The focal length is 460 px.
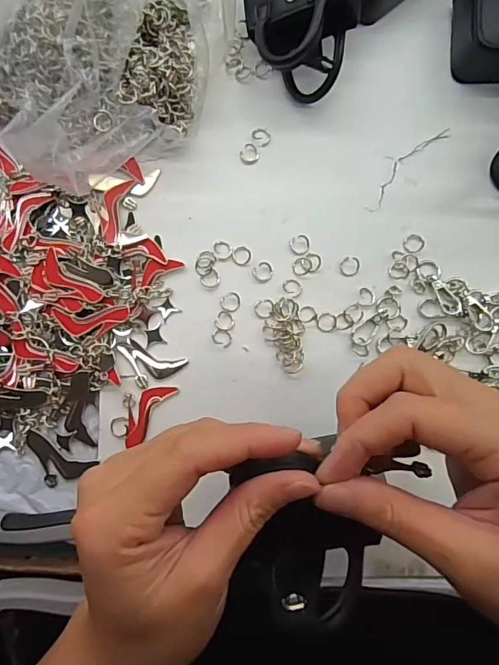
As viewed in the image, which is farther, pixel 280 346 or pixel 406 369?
pixel 280 346

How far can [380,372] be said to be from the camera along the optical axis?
19.2 centimetres

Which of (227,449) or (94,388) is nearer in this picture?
(227,449)

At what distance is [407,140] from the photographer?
318 mm

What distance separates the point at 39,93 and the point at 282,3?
164 mm

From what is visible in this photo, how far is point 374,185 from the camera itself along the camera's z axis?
313mm

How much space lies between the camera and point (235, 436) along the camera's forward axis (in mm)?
169

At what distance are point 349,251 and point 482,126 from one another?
12.9 cm

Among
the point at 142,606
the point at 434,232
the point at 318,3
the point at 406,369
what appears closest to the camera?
the point at 142,606

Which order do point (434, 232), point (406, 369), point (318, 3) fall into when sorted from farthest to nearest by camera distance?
point (434, 232) → point (318, 3) → point (406, 369)

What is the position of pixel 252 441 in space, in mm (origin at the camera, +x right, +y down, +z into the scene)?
(1, 40, 170)

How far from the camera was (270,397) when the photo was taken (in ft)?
0.958

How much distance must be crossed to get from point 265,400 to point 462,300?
0.142 metres

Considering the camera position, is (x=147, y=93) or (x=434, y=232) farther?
(x=434, y=232)

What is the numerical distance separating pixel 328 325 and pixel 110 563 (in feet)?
0.631

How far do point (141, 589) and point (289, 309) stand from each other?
0.600 feet

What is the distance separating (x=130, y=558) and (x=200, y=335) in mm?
154

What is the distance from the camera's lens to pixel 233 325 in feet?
0.969

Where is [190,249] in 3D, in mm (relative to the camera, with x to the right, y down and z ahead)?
(-39, -55, 297)

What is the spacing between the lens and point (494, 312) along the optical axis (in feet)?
1.008

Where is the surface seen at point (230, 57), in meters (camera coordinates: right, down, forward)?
(-0.013, -0.193, 0.311)

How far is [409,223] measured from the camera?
31.2cm

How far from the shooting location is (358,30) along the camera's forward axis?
12.75 inches
